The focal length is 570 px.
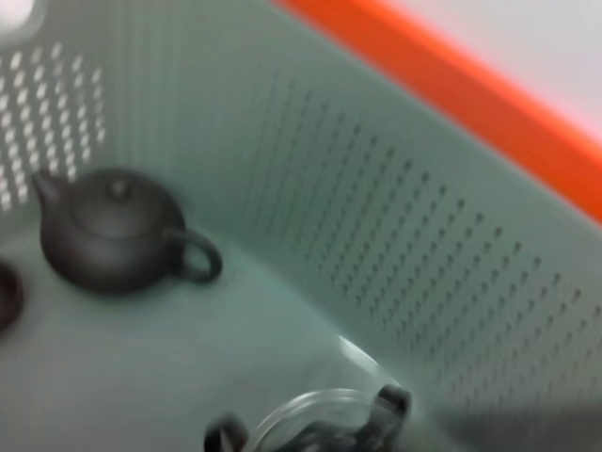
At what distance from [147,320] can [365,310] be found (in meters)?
0.133

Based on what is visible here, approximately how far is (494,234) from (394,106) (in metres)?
0.074

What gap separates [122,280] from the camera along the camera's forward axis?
322 millimetres

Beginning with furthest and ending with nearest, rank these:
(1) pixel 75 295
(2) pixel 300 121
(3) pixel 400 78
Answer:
(1) pixel 75 295
(2) pixel 300 121
(3) pixel 400 78

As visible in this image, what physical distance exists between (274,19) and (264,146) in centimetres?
7.1

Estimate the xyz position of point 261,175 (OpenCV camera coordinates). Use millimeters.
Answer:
(-27, -30, 331)

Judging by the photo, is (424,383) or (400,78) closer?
(400,78)

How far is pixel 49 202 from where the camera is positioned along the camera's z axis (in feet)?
1.077

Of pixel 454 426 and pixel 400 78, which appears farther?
pixel 454 426

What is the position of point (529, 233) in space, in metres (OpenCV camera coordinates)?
(0.097, 0.002, 0.250)

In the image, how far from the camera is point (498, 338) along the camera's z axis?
29.0 cm

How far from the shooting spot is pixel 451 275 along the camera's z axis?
0.287 meters

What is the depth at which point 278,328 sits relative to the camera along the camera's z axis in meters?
0.366

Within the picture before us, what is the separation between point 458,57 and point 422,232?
87 millimetres

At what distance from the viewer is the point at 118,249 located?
12.53 inches

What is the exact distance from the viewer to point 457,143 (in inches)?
9.77

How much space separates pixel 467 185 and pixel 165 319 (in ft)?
0.658

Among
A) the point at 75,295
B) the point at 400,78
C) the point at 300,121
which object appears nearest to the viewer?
the point at 400,78

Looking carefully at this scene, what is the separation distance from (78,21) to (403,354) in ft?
0.829

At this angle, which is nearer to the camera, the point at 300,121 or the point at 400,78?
the point at 400,78

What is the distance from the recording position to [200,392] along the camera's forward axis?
0.329 m

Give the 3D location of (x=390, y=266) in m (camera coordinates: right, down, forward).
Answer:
(0.045, 0.021, 0.308)

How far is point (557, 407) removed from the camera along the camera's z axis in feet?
0.955
